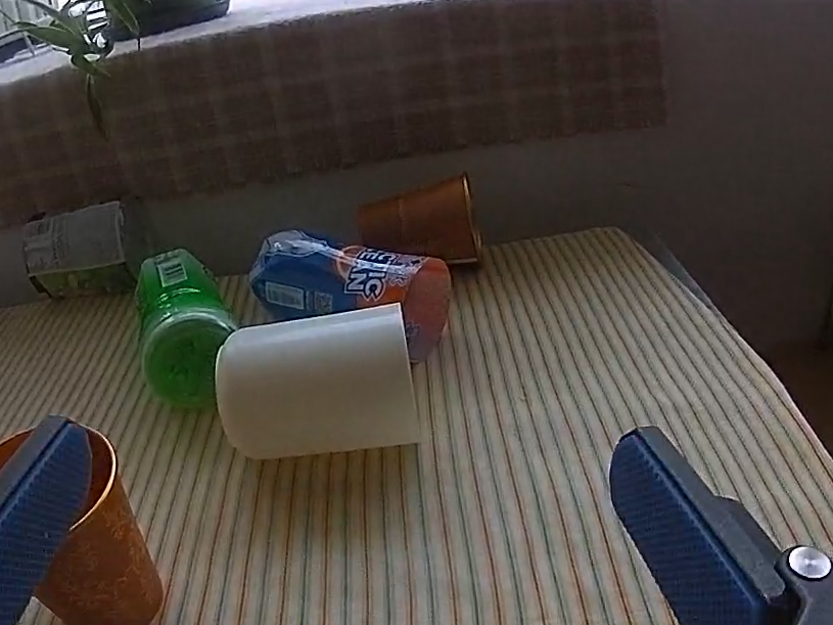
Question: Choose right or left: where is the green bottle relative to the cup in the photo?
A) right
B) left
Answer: B) left

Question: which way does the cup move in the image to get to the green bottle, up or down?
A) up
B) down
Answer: B) down

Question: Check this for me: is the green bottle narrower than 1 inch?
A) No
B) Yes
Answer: A) No

